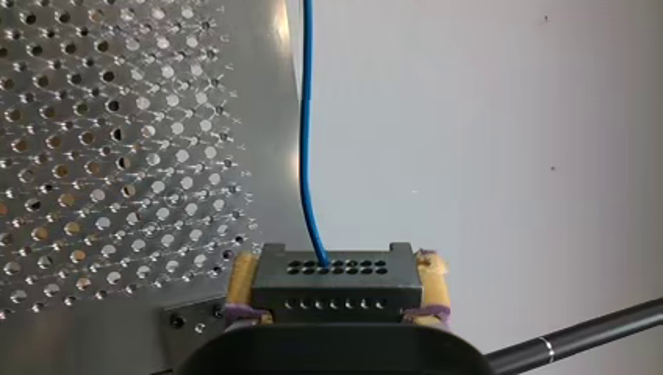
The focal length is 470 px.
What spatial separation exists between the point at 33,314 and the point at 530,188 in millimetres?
1193

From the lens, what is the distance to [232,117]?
353 mm

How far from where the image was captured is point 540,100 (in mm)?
1243

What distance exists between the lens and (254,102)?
358mm

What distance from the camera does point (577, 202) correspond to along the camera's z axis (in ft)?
4.335

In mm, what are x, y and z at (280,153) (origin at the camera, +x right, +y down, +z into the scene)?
(-41, -37, 369)

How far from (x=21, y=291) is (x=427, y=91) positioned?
961 millimetres

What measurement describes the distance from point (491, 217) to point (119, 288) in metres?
1.049

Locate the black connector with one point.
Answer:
(336,277)

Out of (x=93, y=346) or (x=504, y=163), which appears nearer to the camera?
(x=93, y=346)

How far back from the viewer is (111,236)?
335mm

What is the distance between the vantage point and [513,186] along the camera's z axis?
1.239m

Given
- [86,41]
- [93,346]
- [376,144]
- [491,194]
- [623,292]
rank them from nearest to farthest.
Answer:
1. [86,41]
2. [93,346]
3. [376,144]
4. [491,194]
5. [623,292]

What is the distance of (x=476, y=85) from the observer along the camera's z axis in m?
1.167

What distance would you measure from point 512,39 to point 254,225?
41.87 inches

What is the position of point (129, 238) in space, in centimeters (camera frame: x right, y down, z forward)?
(-14.7, 2.7, 33.9)

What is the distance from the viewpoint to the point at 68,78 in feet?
1.035
